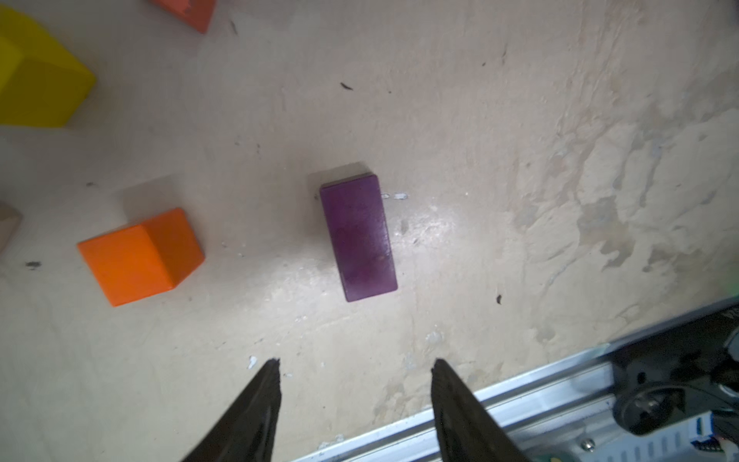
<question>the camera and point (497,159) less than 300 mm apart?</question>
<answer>yes</answer>
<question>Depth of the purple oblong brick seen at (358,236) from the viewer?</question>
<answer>127 mm</answer>
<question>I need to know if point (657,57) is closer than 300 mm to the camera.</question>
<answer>yes</answer>
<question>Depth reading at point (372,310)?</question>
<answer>155 mm</answer>
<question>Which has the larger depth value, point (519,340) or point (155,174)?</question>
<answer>point (519,340)</answer>
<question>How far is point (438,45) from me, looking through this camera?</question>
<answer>121 mm</answer>
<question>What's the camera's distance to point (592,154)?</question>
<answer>140 mm</answer>
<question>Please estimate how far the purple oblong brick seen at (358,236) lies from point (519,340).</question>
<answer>129 mm</answer>
